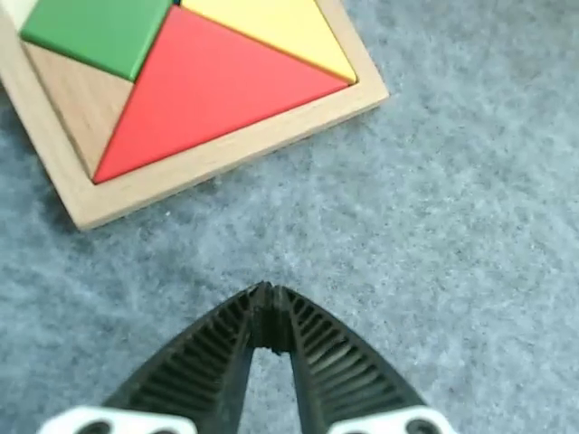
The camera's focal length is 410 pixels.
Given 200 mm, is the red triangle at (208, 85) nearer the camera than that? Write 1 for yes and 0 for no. 1
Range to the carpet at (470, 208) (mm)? Roughly 173 mm.
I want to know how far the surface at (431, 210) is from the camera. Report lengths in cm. Roughly 16.7 cm from the viewpoint.
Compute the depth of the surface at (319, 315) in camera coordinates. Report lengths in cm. Looks like 10.7 cm.
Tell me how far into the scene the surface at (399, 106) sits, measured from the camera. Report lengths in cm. Roughly 17.1 cm.
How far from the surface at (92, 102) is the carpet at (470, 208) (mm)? Somewhere around 147 mm.
